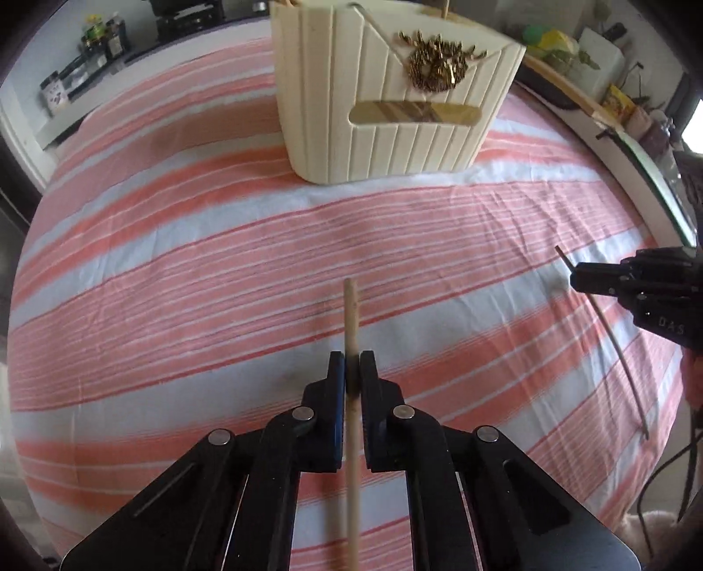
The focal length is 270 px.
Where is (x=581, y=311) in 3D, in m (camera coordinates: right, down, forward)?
(0.181, 0.016, 0.154)

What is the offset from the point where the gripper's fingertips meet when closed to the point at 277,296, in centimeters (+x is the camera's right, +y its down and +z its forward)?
(-3.8, -3.2, 1.1)

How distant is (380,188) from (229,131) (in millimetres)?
152

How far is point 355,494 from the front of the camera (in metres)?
0.10

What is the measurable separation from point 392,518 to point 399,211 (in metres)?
0.18

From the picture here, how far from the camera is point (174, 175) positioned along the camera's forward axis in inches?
6.79

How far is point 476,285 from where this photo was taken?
0.504 feet

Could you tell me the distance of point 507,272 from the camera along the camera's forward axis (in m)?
0.16

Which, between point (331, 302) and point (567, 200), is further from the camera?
point (567, 200)

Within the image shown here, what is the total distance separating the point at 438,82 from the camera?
11.3 cm

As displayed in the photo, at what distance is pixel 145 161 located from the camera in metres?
0.18

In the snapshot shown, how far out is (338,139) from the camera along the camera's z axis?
14.3cm

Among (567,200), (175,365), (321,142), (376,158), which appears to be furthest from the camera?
(567,200)

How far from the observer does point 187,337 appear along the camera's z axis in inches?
5.03

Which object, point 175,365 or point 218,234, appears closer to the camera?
point 175,365

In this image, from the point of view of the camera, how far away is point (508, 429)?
0.387ft

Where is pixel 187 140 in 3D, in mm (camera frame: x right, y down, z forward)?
(-151, -140, 192)

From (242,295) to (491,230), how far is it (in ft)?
0.56

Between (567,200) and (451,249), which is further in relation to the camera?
(567,200)

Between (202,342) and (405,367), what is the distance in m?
0.11

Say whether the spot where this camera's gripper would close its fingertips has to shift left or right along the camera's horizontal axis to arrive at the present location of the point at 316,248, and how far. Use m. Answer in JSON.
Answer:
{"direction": "left", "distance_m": 0.019}

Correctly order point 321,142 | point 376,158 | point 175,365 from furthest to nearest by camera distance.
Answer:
point 376,158, point 321,142, point 175,365

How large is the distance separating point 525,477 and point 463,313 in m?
0.11

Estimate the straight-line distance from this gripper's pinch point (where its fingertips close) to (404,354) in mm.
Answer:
29

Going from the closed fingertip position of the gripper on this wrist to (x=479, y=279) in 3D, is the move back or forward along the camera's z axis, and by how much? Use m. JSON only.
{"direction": "forward", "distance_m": 0.025}

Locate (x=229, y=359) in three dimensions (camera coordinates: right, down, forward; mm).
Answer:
(-61, 35, 126)

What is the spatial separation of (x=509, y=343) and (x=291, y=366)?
125 millimetres
